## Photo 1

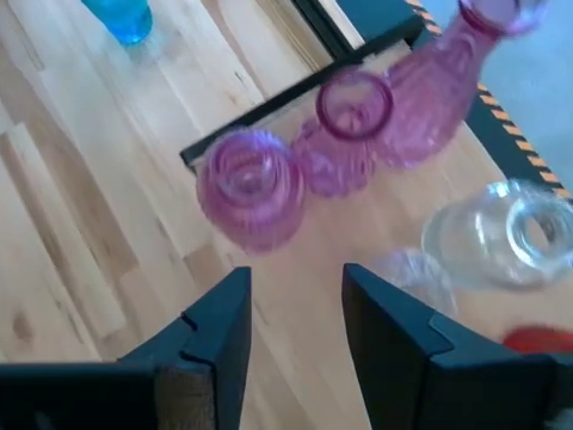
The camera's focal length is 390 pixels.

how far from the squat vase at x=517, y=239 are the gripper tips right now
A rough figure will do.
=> 14 centimeters
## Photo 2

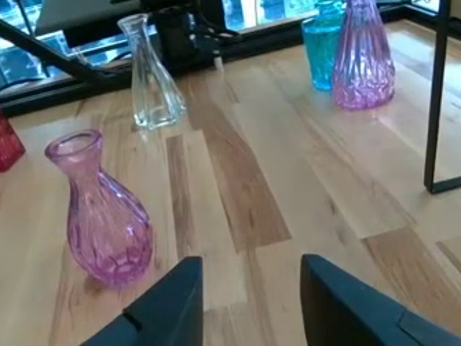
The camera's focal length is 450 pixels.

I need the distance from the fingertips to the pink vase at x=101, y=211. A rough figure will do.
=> 21 centimeters
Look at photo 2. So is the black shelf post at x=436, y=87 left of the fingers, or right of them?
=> right
